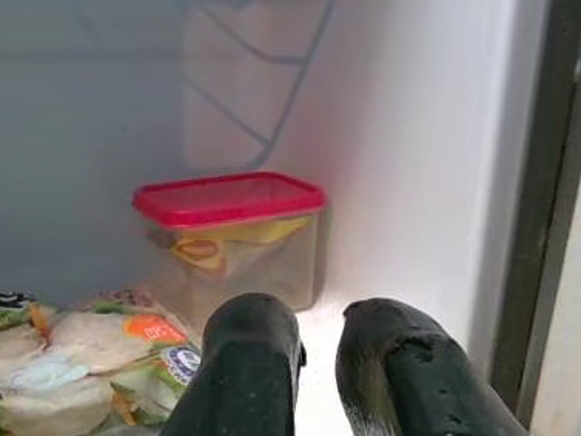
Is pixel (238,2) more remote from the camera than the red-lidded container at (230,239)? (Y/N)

Y

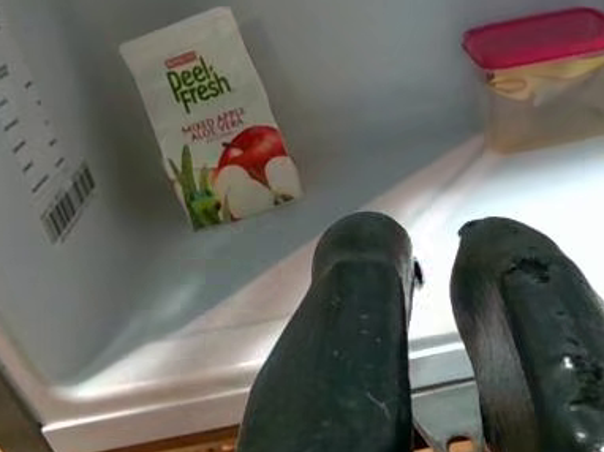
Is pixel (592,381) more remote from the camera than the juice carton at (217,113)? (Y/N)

N

